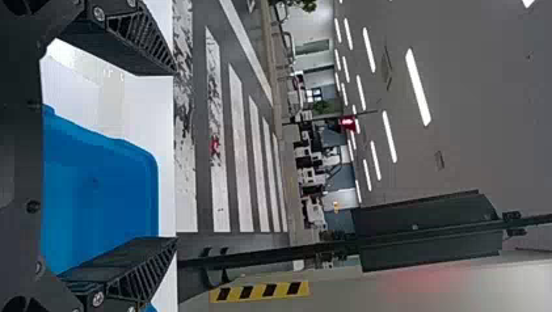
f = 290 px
distance from camera to the spot at pixel (231,299) (cm)? Round it.

220 centimetres

Say the depth of the spot at pixel (473,194). Use cm. Round it.

148 centimetres

Please verify whether the lens is less than 540 centimetres from the spot at pixel (500,12). Yes or no?

Yes

How far would I have to move to get from the spot at pixel (231,299) to the spot at pixel (264,93) in a straight line (cm)? Round it.

450 centimetres

In this image, which is closer: the spot at pixel (538,24) or the spot at pixel (264,93)?

The spot at pixel (538,24)

Estimate the real-world distance between the spot at pixel (310,138) and the spot at pixel (538,24). Use cm. Round it.

499 centimetres

Compute the depth of the spot at pixel (450,26) in camera coordinates. Use cm. Round it.

322 centimetres

If I'm looking through this camera, how far away is the spot at pixel (310,138) (cm)? Round it.

690 centimetres

